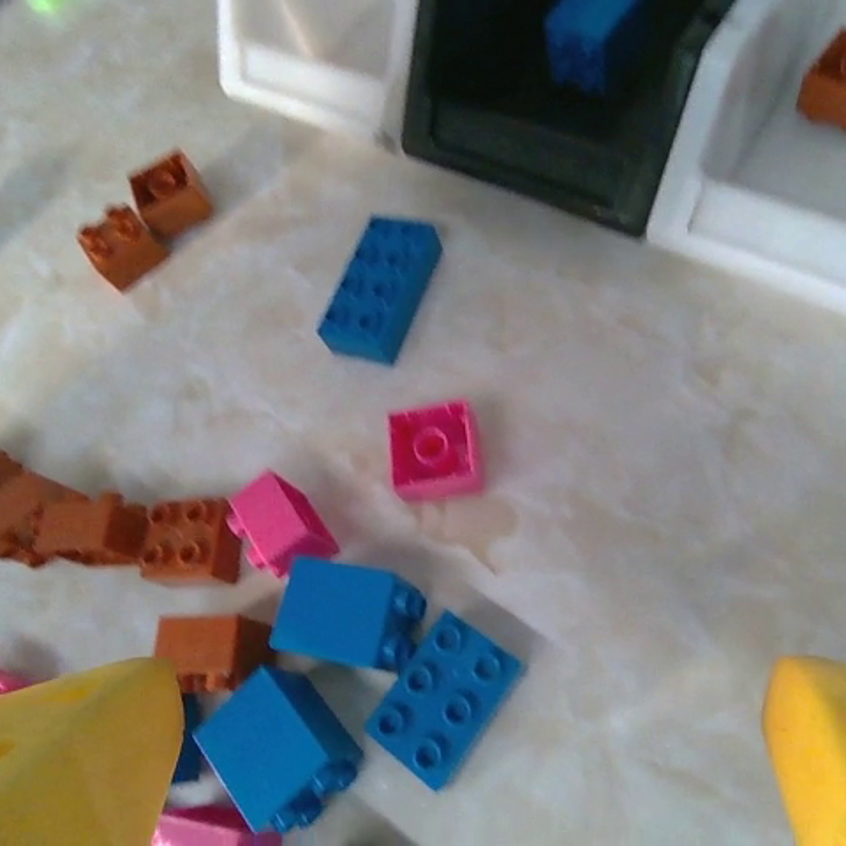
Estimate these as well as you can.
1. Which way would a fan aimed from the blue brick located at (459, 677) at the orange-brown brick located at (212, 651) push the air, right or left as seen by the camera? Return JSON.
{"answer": "left"}
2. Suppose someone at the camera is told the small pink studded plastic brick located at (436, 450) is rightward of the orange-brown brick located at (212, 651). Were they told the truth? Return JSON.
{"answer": "yes"}
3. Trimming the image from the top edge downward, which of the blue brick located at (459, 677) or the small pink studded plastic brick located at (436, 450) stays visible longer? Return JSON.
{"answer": "the blue brick"}
